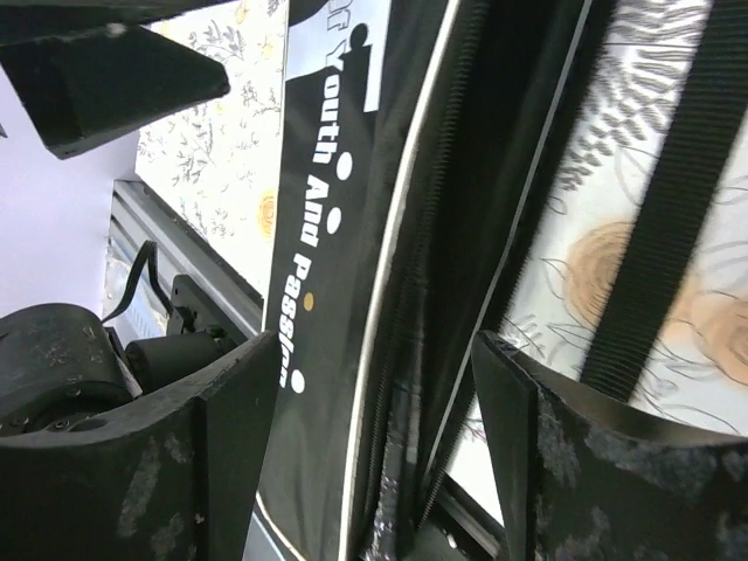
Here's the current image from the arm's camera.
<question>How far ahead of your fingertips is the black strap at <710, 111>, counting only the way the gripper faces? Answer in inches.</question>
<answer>roughly 1.7 in</answer>
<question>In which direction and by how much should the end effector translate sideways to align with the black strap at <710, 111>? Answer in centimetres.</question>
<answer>10.0 cm to the right</answer>
